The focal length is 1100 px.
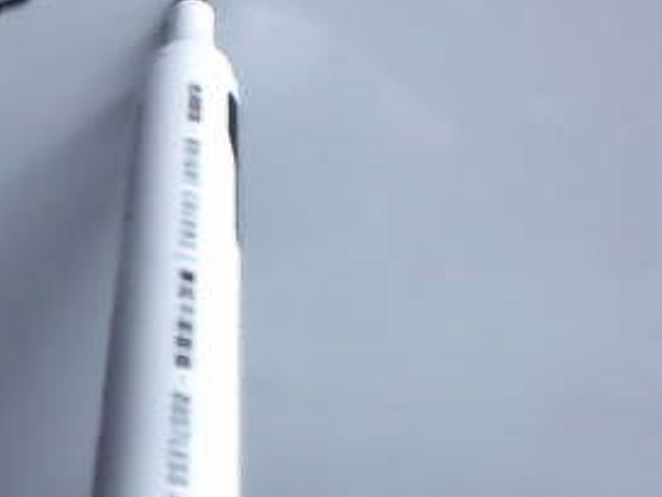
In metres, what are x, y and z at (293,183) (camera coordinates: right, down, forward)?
(-0.006, -0.011, 0.182)

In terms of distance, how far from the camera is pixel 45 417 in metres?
0.201

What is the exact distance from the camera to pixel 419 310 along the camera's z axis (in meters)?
0.186

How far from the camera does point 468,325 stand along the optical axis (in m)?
0.185

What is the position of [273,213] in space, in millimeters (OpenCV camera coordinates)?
(-10, -6, 184)

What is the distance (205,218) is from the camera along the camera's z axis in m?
0.129

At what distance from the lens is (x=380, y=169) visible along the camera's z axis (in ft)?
0.588

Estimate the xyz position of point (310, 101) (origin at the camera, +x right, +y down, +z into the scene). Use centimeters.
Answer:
(-0.3, -2.4, 17.8)

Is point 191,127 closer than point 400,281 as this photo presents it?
Yes

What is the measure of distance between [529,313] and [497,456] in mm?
27

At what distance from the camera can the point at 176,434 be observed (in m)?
0.107

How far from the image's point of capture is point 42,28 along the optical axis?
7.10 inches

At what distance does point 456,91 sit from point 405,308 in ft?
0.123

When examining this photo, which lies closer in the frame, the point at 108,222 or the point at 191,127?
the point at 191,127

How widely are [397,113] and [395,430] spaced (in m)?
0.056

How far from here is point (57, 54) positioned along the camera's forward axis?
181mm

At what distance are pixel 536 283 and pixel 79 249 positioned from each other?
0.078m

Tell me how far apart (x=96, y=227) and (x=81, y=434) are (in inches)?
1.56

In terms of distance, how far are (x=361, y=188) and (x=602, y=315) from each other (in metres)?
0.043

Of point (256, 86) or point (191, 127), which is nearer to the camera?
point (191, 127)

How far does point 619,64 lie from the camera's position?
0.168 m
